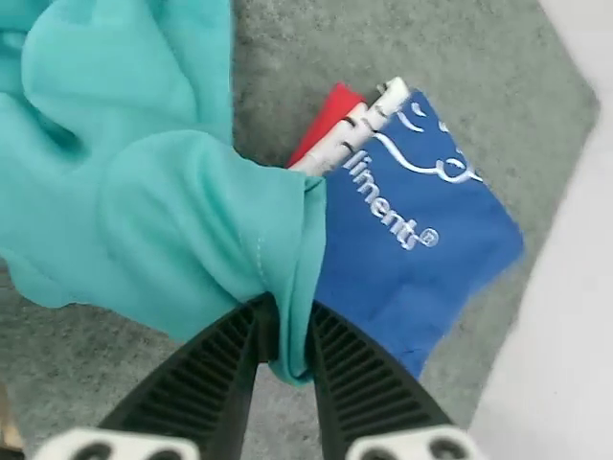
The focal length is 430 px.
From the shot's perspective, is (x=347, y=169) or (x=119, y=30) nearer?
(x=119, y=30)

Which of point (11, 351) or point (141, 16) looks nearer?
point (141, 16)

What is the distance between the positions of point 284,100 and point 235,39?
0.052m

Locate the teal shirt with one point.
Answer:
[163,183]

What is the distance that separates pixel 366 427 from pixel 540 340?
0.482m

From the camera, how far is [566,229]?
1.708ft

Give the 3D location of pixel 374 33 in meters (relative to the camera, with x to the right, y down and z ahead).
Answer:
(0.047, -0.161, 0.353)

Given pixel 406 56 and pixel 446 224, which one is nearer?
pixel 446 224

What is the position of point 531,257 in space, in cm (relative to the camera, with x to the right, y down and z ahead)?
(26.0, 3.3, 52.3)

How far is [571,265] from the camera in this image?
499 mm

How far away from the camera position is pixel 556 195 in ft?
1.750

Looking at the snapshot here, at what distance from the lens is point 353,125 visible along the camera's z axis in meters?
0.311

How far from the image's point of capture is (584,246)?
0.497 meters

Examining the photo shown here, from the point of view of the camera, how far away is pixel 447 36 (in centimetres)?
39.8

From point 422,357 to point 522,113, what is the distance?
315 millimetres

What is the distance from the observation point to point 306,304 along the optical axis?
0.125 meters

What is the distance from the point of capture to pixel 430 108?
31.6cm

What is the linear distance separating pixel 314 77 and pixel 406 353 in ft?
0.696
